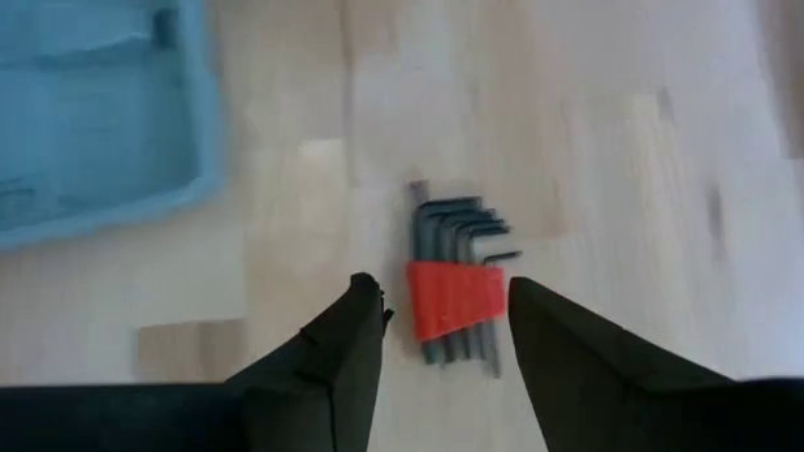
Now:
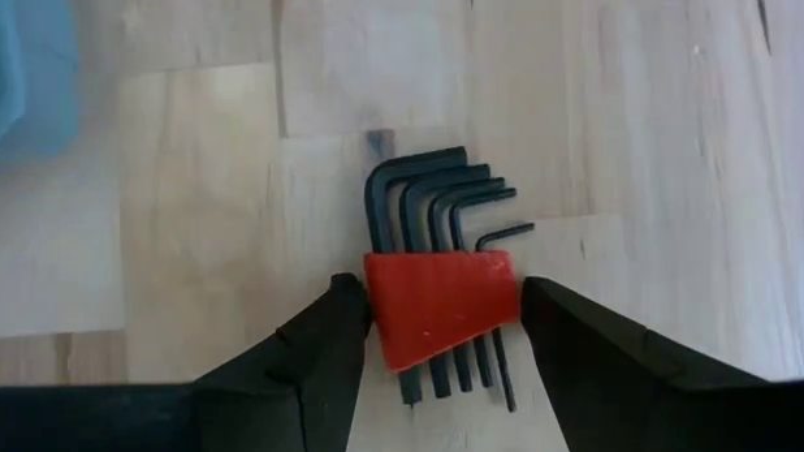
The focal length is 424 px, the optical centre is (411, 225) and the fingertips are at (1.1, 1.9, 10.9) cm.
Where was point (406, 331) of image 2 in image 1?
[430, 314]
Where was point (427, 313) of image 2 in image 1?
[445, 303]
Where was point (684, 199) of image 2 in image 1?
[619, 226]
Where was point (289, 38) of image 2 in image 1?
[355, 122]
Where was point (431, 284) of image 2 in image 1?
[448, 283]
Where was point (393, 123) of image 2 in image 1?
[428, 176]
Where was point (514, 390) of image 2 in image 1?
[500, 362]
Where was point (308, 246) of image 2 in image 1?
[370, 260]
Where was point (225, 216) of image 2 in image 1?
[314, 241]
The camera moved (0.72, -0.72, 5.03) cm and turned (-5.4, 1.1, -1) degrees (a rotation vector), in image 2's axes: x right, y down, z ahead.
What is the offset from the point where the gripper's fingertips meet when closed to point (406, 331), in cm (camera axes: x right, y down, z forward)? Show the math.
Match in image 1: (430, 314)
Lens distortion: small
Without the rotation = (430, 314) rotated by (5.4, -1.1, 1) degrees = (420, 273)
Disparity in y = 273 − 331 = -58 px
Pixels from centre = 273 − 225 = 48 px
Depth = (focal length × move down − pixels from centre × move ahead) ÷ disparity = (424 × (-0.72) − 48 × 5.03) ÷ (-58) = (-305.28 − 241.44) ÷ (-58) = -546.72 ÷ (-58) = 9.4 cm
Right of the camera = (x − centre x) × depth ÷ focal length = (406 − 411) × 9.4 ÷ 424 = -0.1 cm
Down from the camera = (y − centre y) × depth ÷ focal length = (331 − 225) × 9.4 ÷ 424 = 2.4 cm
Offset = (right, down, depth) − fingertips = (-0.1, 2.4, 9.4) − (1.1, 1.9, 10.9) = (-1.2, 0.5, -1.5) cm
Would closing now pinch that exact spot? yes
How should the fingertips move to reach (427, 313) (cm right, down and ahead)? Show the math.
Match in image 1: (445, 303)
Lens distortion: small
Without the rotation = (445, 303) rotated by (5.4, -1.1, 1) degrees = (435, 263)
Disparity in y = 263 − 313 = -50 px
Pixels from centre = 263 − 225 = 38 px
Depth = (focal length × move down − pixels from centre × move ahead) ÷ disparity = (424 × (-0.72) − 38 × 5.03) ÷ (-50) = (-305.28 − 191.14) ÷ (-50) = -496.42 ÷ (-50) = 9.9 cm
Right of the camera = (x − centre x) × depth ÷ focal length = (427 − 411) × 9.9 ÷ 424 = 0.4 cm
Down from the camera = (y − centre y) × depth ÷ focal length = (313 − 225) × 9.9 ÷ 424 = 2.1 cm
Offset = (right, down, depth) − fingertips = (0.4, 2.1, 9.9) − (1.1, 1.9, 10.9) = (-0.7, 0.2, -1.0) cm
Would closing now pinch that exact spot? yes
